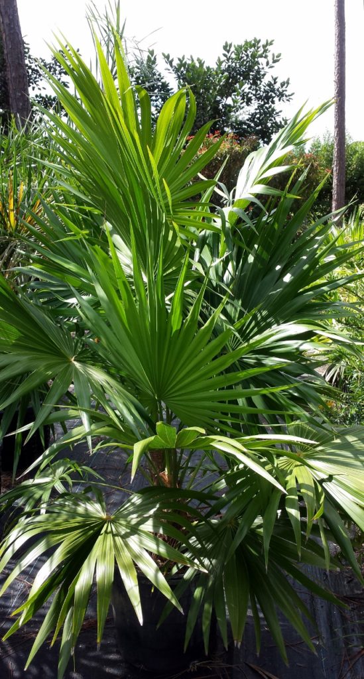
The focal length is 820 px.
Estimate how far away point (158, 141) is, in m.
2.53
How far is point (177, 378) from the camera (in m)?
2.07
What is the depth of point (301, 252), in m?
2.54
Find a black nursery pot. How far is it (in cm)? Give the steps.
Location: (151, 638)
Edge pixels: (113, 592), (196, 660)
Span in pixels = √((196 − 113)² + (660 − 592)²) = 107 px
True span ≈ 33.0 cm
Distance from the camera = focal length × true span / span in pixels = 820 × 33.0 / 107 = 252.9 cm
